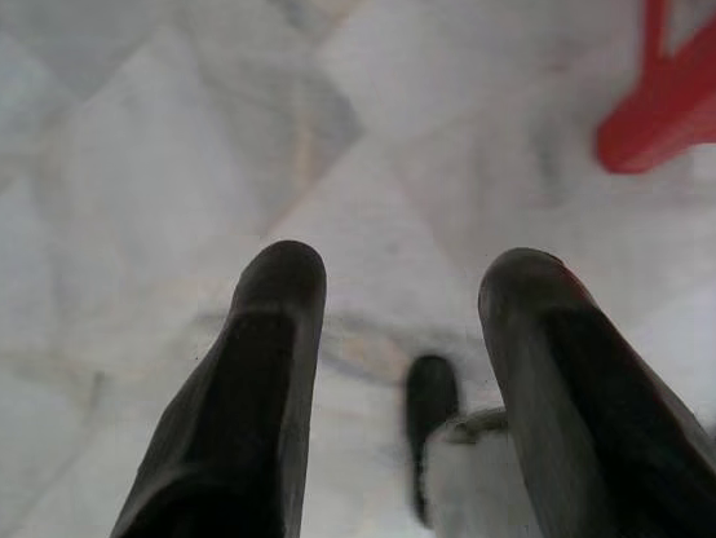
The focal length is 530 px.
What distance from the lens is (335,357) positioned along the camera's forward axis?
64.6cm

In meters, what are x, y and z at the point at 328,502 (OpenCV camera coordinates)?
(-0.034, 0.278, 0.633)

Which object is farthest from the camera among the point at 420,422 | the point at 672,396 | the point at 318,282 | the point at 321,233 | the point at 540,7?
the point at 540,7

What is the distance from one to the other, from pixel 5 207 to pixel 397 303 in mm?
607

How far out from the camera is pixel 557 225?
0.633 meters

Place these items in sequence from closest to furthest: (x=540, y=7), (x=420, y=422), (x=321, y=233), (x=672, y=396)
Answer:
(x=672, y=396) → (x=420, y=422) → (x=321, y=233) → (x=540, y=7)

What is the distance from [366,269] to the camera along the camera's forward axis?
651 millimetres

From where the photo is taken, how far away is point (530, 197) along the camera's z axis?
2.101 feet

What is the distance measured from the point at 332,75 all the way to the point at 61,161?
43.9 centimetres

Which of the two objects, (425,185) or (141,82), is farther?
(141,82)

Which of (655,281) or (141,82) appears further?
(141,82)

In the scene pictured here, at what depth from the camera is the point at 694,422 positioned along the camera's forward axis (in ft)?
0.224

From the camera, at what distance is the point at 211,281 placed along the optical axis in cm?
67.6

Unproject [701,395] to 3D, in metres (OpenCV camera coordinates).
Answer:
(0.399, 0.147, 0.602)

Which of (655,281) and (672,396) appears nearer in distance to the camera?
(672,396)

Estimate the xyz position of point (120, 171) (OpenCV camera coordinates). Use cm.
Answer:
(-34.5, -14.2, 76.3)

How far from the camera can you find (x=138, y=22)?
803 millimetres

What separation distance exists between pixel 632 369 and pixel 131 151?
2.661ft

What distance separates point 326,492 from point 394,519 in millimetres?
87

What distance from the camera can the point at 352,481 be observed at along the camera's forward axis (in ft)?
2.074

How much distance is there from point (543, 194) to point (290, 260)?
1.983 ft

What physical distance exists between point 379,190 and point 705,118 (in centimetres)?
35.0

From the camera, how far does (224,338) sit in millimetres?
71
